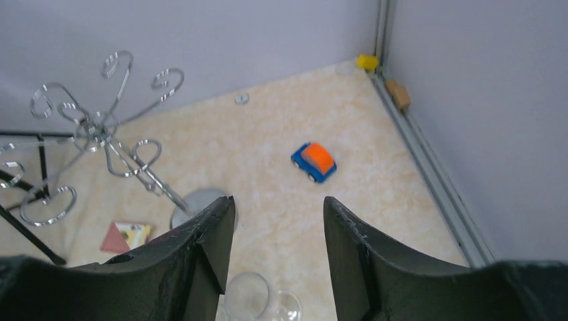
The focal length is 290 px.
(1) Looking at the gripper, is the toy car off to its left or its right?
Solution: right
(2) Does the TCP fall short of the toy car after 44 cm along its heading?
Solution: no
